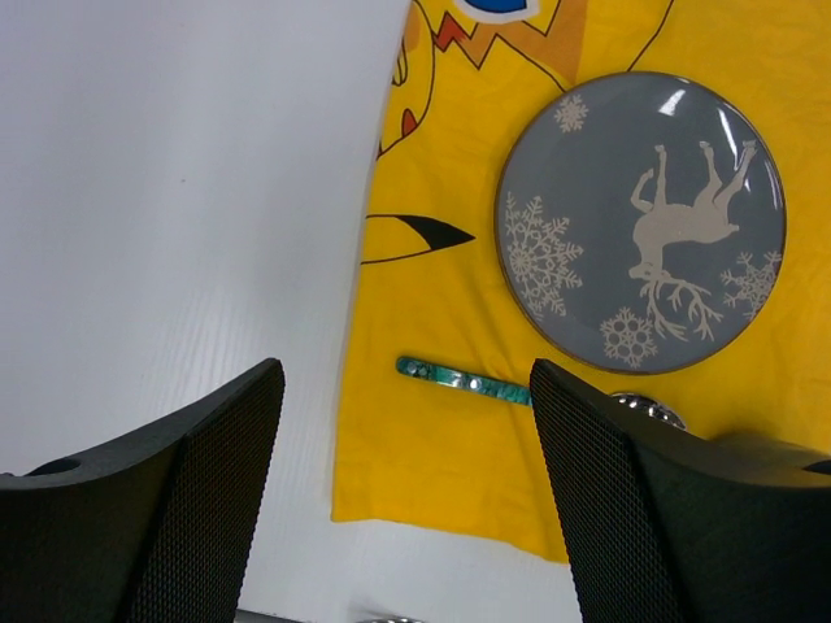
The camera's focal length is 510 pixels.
(1) does the plate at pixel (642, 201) fall within 20 centimeters of gripper tips
True or false?
Solution: False.
(2) How far across, left or right, is the yellow cloth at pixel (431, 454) from the jaws (cm)? Use a full sentence.
Solution: To be in line with the yellow cloth, the fingertips should slide 1.5 centimeters right.
(3) how far in front of the tool tip is the yellow cloth, along the approach
(in cm) Use a full sentence.
Solution: The gripper's remaining advance to be level with the yellow cloth is 7.4 centimeters.
